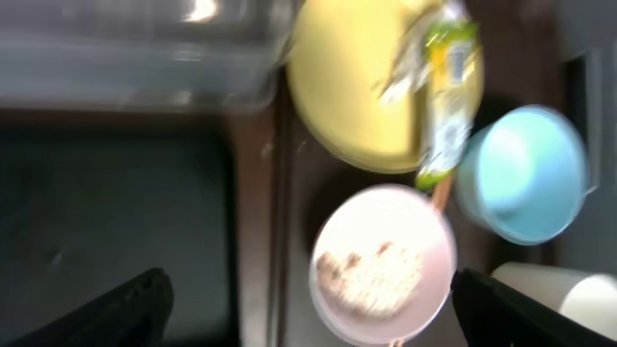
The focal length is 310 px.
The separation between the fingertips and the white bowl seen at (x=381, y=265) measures 20.9cm.
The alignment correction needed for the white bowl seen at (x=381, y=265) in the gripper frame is 6.5cm to the right and 12.9cm down.
